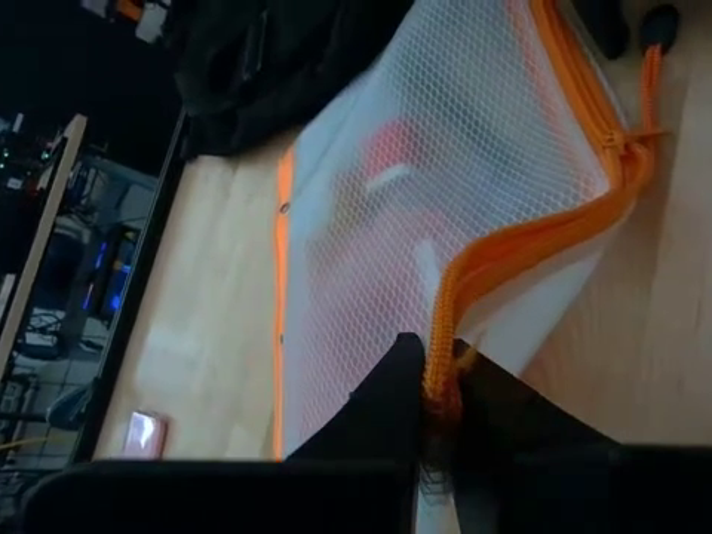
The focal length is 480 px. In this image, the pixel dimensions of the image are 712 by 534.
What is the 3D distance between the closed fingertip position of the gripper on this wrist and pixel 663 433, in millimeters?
103

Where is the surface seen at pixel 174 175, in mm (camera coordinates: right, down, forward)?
(-231, -116, 620)

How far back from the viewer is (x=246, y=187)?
0.458m

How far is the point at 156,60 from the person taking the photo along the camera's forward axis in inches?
127.31

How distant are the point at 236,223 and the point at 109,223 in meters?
2.451

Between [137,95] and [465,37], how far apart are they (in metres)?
3.292

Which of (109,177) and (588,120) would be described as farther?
(109,177)

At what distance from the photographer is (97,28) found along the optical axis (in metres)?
2.994

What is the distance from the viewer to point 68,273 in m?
2.627

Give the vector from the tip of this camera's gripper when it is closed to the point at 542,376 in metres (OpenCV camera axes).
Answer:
(0.060, 0.024, 0.080)

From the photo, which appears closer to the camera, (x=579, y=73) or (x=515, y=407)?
(x=515, y=407)

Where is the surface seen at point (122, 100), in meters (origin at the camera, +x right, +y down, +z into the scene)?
(-1.420, -1.016, 2.969)

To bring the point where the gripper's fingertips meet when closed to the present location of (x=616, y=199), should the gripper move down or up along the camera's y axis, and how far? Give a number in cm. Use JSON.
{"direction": "up", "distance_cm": 4.5}

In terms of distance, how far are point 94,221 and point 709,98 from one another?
9.429 feet

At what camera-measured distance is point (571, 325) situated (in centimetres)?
18.5

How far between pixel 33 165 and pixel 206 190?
259.9cm

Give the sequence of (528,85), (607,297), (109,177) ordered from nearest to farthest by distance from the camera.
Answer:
(607,297) → (528,85) → (109,177)

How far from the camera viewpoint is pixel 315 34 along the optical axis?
13.93 inches

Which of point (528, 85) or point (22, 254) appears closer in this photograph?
point (528, 85)

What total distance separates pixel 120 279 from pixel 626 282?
2610 mm

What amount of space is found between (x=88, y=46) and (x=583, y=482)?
3.571 metres

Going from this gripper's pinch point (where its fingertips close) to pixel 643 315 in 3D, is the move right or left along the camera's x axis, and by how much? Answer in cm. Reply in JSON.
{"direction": "right", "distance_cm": 8.8}

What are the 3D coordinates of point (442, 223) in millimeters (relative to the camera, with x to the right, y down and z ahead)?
(42, -21, 231)

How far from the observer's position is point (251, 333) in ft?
1.228

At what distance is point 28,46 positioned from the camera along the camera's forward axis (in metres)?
2.710

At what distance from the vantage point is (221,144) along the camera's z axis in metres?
0.478

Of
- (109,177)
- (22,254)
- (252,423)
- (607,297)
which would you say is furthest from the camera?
(109,177)
